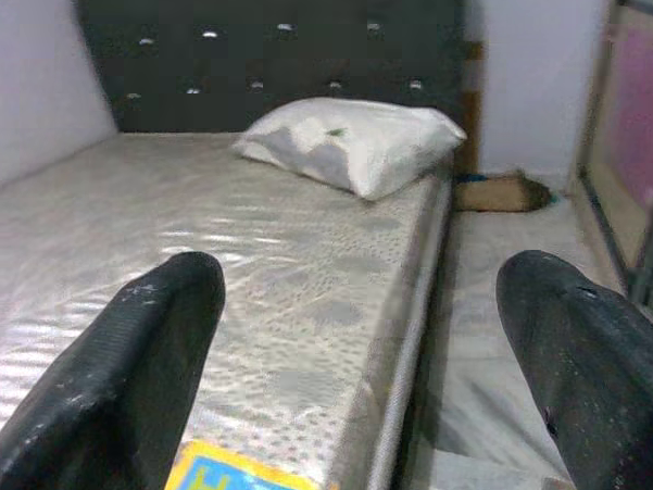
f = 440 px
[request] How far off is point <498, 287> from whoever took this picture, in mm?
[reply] 105 millimeters
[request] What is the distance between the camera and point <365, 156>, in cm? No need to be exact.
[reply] 100 centimeters
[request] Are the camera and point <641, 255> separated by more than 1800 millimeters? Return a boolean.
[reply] false
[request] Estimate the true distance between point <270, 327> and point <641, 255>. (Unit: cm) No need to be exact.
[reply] 92 centimeters
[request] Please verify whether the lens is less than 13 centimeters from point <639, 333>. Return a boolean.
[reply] true
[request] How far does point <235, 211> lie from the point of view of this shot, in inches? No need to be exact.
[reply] 42 inches
